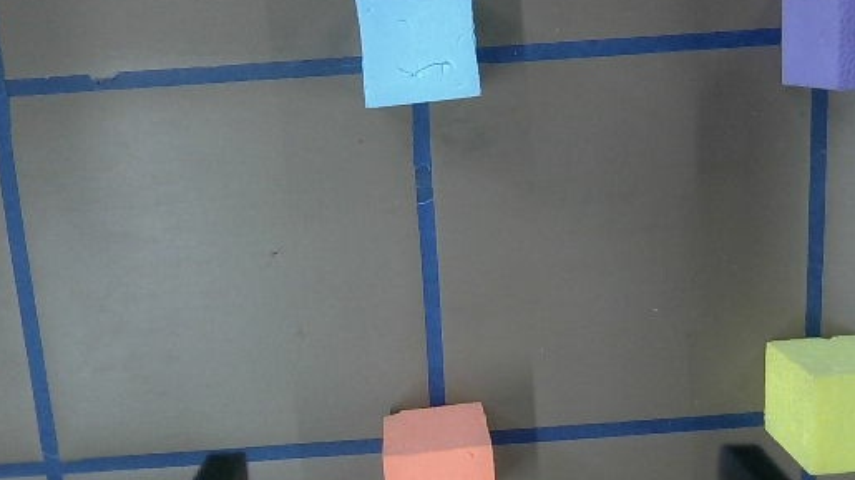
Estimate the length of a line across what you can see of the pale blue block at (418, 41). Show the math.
Real size: about 5.8 cm
Edge pixels: (362, 47), (474, 37)
Size in the image = sqrt((474 - 362)^2 + (47 - 37)^2) = 112 px
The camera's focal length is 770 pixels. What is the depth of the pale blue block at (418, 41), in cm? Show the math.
Depth = focal length * real size / size in the image = 770 * 5.8 / 112 = 39.9 cm
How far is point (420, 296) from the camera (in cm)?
47.4
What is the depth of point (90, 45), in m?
0.446
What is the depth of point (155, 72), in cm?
44.9
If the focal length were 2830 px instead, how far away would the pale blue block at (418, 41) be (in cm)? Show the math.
Depth = focal length * real size / size in the image = 2830 * 5.8 / 112 = 146.6 cm
